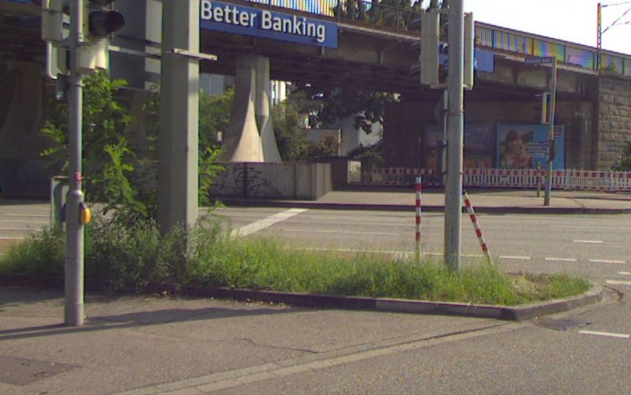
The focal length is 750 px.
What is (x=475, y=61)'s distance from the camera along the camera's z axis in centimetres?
3290

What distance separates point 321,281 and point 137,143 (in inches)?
110

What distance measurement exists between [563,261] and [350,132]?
5411 cm

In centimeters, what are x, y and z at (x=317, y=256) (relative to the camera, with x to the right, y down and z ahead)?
(3, 65, 877)

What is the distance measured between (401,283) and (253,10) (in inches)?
736

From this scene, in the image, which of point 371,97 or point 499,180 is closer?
point 499,180

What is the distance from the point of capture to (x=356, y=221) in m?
16.9

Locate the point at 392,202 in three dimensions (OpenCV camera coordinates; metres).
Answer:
(2.22, 0.11, 21.56)

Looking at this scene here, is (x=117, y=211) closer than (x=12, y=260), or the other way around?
(x=117, y=211)

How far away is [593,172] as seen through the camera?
38801 millimetres

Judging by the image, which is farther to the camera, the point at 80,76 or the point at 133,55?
the point at 133,55

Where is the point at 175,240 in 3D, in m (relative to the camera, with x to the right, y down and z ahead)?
(-1.65, 0.49, 9.01)

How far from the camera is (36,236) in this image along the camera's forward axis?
9.17 m

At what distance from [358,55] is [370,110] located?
80.0ft

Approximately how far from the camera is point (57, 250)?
30.7ft

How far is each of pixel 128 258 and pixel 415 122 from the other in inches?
1367

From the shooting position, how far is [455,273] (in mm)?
8325

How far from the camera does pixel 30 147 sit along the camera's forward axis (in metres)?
29.6

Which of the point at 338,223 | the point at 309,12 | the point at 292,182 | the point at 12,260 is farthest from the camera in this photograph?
the point at 309,12

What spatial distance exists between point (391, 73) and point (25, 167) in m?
18.1

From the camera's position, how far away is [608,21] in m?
60.1

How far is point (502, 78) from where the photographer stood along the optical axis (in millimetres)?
36367

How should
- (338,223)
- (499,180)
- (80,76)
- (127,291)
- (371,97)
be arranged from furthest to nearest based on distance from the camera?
(371,97) > (499,180) > (338,223) > (127,291) > (80,76)
